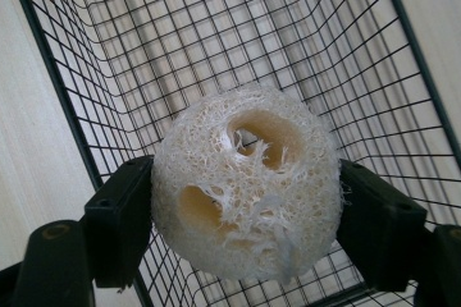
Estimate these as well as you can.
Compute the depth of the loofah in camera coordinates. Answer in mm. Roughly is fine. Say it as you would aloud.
sixty-nine millimetres
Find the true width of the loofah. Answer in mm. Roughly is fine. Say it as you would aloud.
fifty-two millimetres
